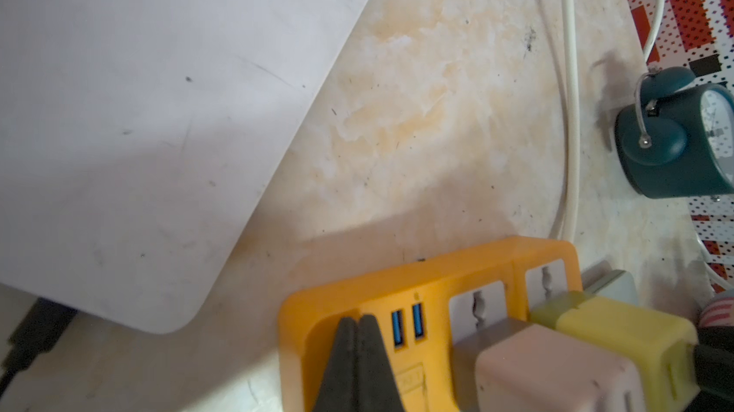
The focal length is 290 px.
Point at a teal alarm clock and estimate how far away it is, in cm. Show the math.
Pixel: (679, 134)
Opposite edges: (676, 67), (683, 196)
Size in pixels = √((683 - 676)² + (196 - 67)²) = 129 px
Real size ≈ 9.8 cm
Distance from the camera = focal length · real size / size in pixels = 290 · 9.8 / 129 = 22.0 cm
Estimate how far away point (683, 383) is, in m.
0.105
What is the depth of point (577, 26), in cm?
25.7
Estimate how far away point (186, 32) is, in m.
0.099
